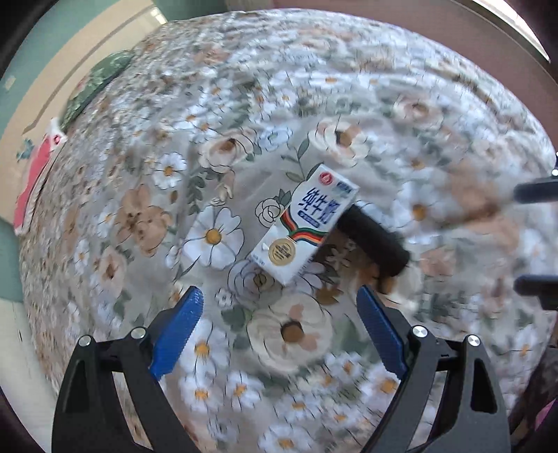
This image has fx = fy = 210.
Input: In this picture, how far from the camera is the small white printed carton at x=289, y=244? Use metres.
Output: Roughly 0.202 metres.
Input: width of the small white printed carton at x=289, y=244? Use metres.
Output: Roughly 0.048 metres.
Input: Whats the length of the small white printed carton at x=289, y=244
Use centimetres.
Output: Roughly 11.9 centimetres.
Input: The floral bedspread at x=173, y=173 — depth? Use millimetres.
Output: Roughly 297 millimetres.
